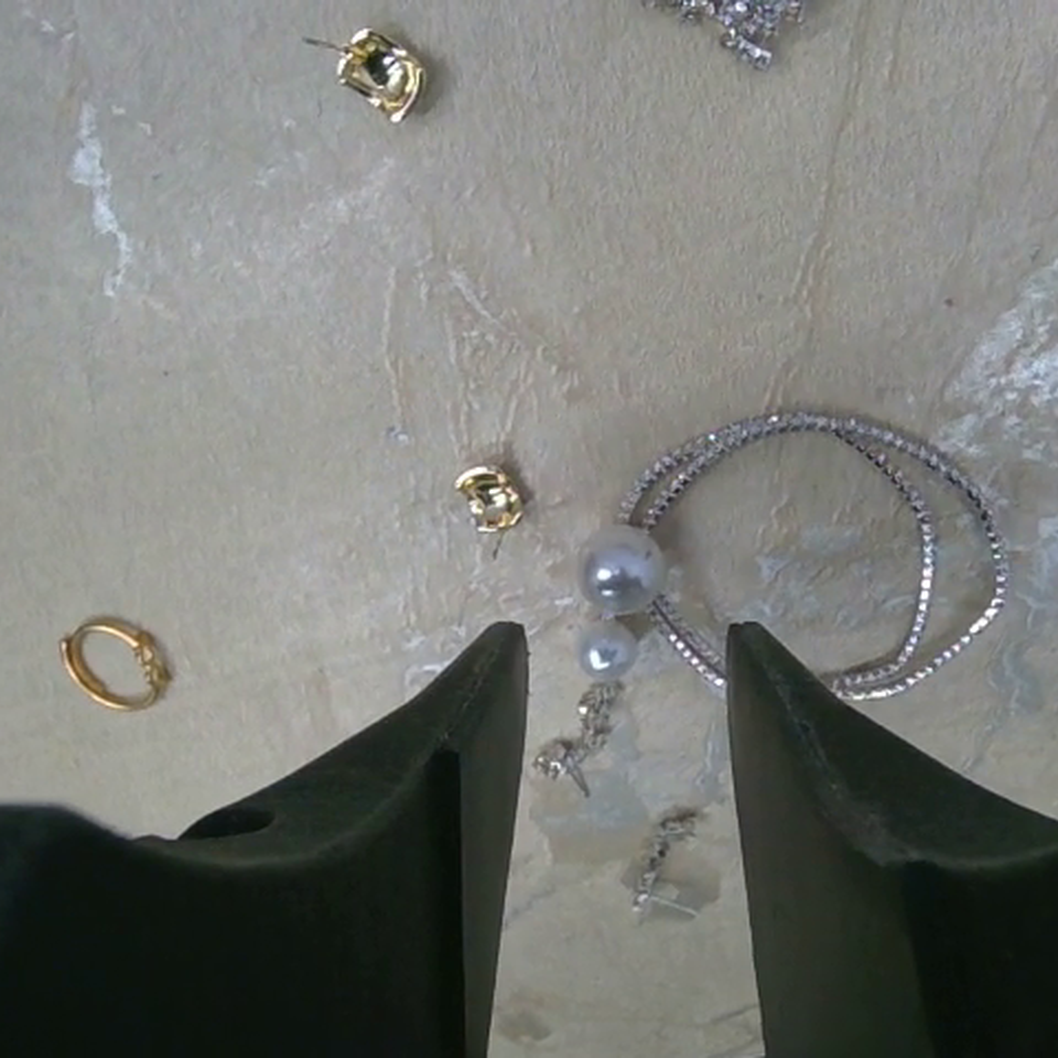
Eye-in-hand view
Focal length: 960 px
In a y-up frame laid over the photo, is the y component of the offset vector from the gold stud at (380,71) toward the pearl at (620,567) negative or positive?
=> negative
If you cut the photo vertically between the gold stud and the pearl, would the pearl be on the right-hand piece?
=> yes
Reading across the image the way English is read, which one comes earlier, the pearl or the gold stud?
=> the gold stud
